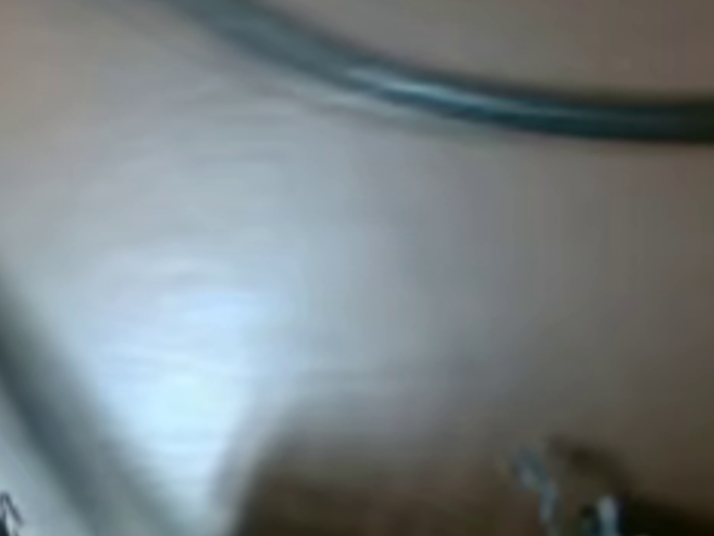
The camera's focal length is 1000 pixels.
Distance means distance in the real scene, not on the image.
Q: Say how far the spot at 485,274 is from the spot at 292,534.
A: 3 centimetres.
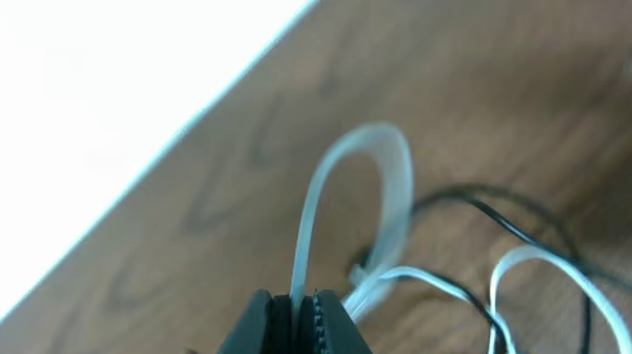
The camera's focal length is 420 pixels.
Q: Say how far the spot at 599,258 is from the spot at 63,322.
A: 47 centimetres.
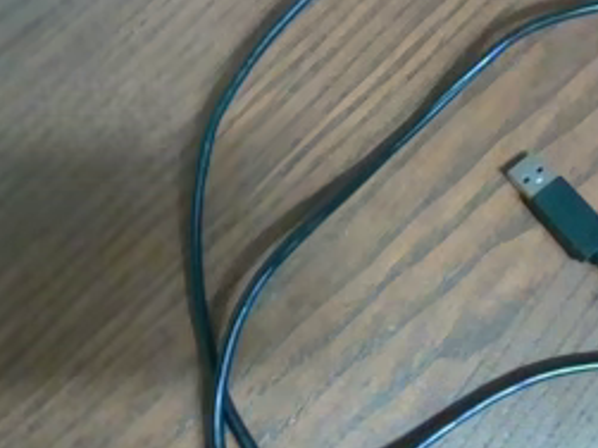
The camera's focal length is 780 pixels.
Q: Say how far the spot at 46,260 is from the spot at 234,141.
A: 7 centimetres.
